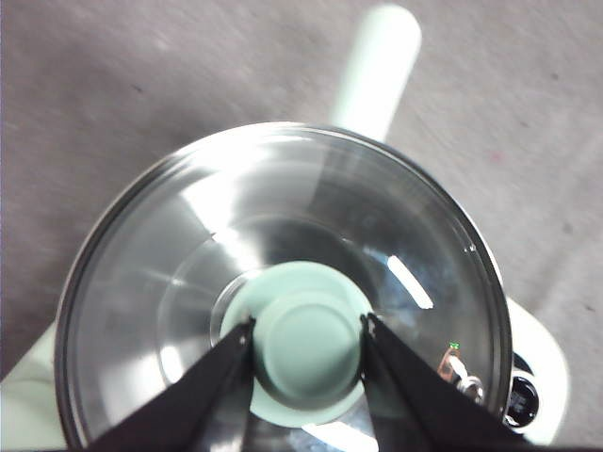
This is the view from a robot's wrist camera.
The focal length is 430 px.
Input: how far away is the spot at pixel [193, 168] from the camera in this shot
I need it in cm. Tell me briefly.
Output: Approximately 15.6 cm.
Input: Which would the camera see as farther away: the spot at pixel [461, 210] or the spot at pixel [53, 33]? Tell me briefly.
Output: The spot at pixel [53, 33].
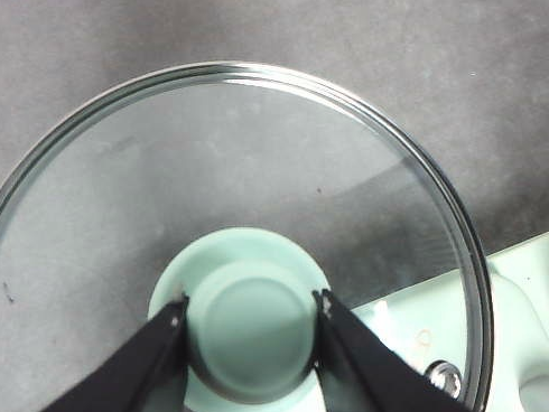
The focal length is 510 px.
Input: how far away is the spot at pixel [101, 399] from the camera in this shot
I need it in cm. Tell me briefly.
Output: Approximately 7.8 cm.
Input: Which would the camera see as farther away: the spot at pixel [222, 71] or the spot at pixel [189, 227]? Tell me briefly.
Output: The spot at pixel [189, 227].
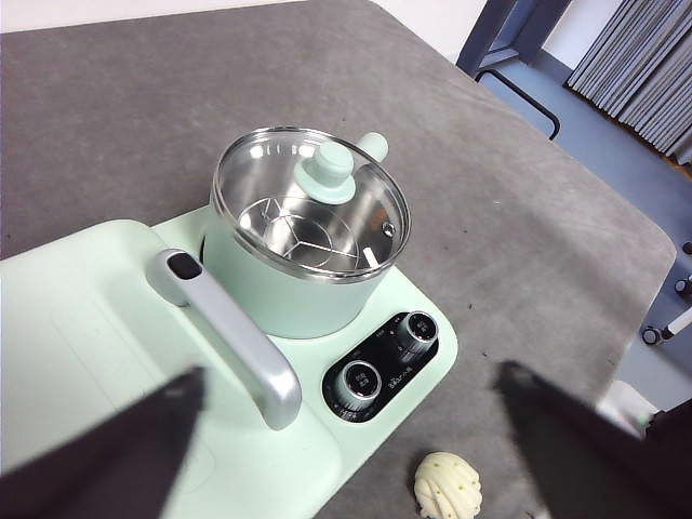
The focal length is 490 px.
Input: how far away is the spot at pixel [539, 280] from the camera in this shot
I need it in cm. Tell me briefly.
Output: Approximately 65.1 cm.
Input: Which would the camera see as farther away: the spot at pixel [43, 300] or the spot at pixel [575, 282]? Tell me briefly.
Output: The spot at pixel [575, 282].
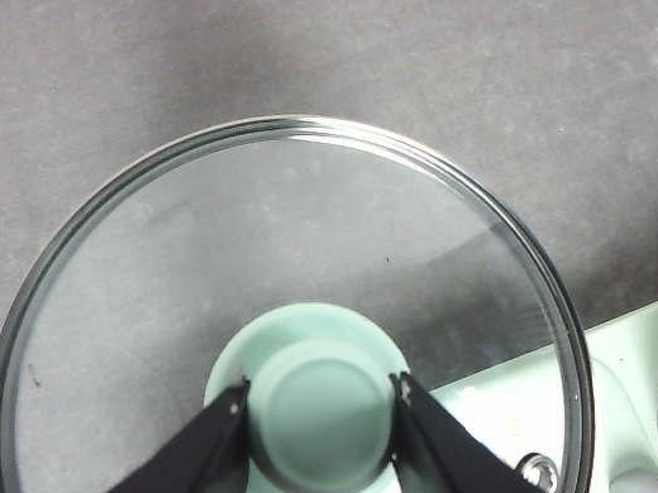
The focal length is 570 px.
Input: how far away is the spot at pixel [276, 350] from the camera in this shot
I need it in cm. Tell me briefly.
Output: Approximately 11.6 cm.
Input: Which would the camera see as farther away: the spot at pixel [113, 181] or the spot at pixel [563, 224]? Tell me briefly.
Output: The spot at pixel [563, 224].
